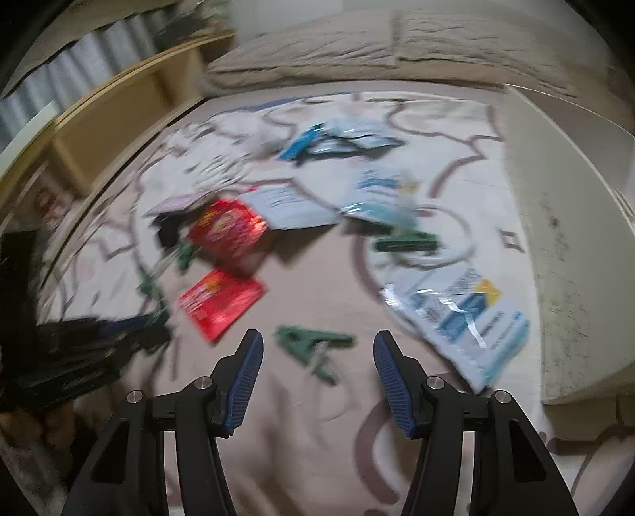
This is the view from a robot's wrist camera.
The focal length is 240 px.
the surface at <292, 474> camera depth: 0.109 m
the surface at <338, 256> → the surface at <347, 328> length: 0.062 m
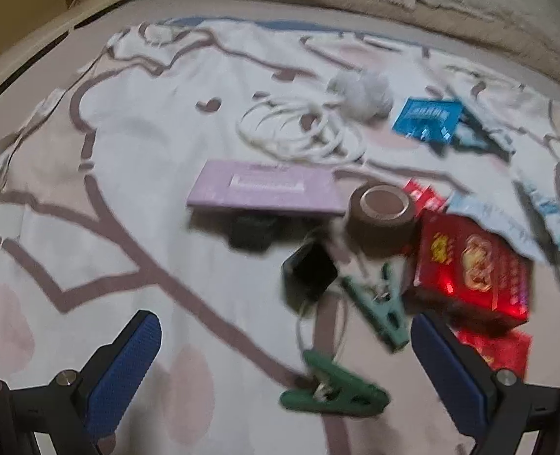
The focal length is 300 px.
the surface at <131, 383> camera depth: 0.081 m
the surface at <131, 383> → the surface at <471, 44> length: 0.923 m
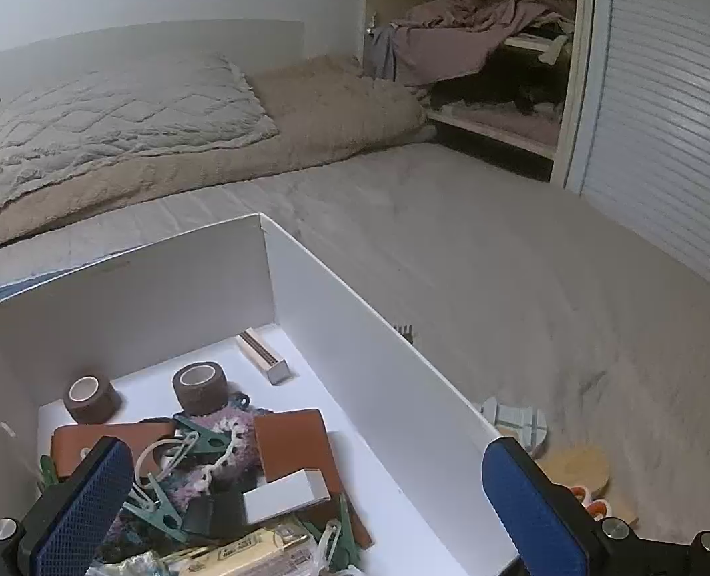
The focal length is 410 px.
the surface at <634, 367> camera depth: 0.406 m
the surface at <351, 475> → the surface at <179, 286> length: 0.205 m
